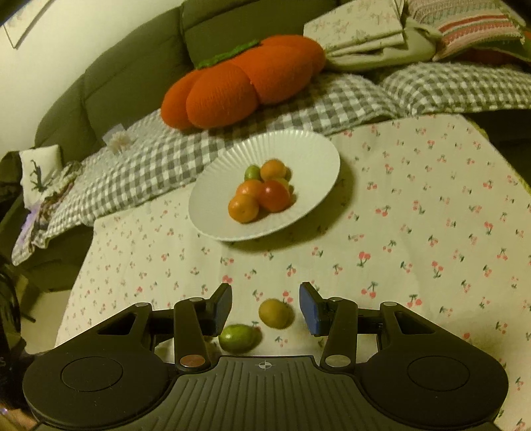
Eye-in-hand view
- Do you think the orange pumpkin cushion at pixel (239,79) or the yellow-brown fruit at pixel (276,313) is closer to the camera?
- the yellow-brown fruit
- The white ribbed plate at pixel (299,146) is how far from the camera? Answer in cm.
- 34.6 centimetres
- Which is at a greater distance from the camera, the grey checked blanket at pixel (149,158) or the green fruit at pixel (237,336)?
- the grey checked blanket
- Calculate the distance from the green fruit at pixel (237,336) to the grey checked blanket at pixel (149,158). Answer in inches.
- 16.4 inches
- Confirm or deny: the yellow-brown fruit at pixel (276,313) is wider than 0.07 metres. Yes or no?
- no
